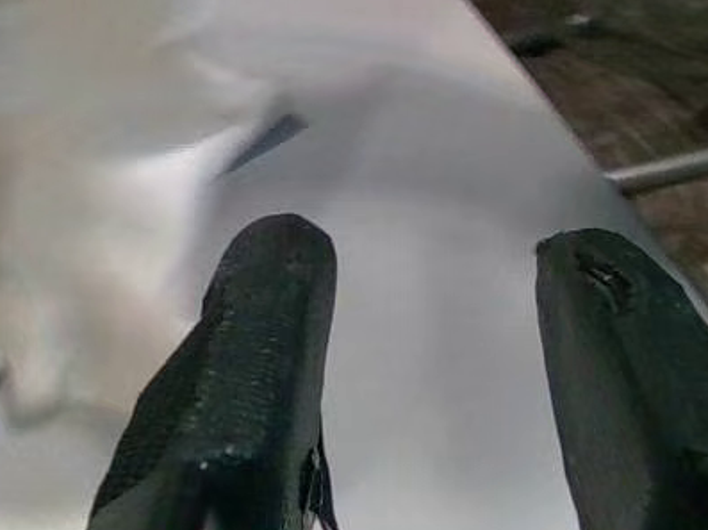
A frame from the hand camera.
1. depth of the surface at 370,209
About 25 centimeters.
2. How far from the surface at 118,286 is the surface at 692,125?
About 63 centimeters apart.
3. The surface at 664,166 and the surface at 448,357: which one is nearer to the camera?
The surface at 448,357 is nearer the lens.
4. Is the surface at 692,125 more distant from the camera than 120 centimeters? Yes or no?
no
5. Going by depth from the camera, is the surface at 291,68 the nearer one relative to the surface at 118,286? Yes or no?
no
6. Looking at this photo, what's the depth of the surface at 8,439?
18 centimeters, roughly.
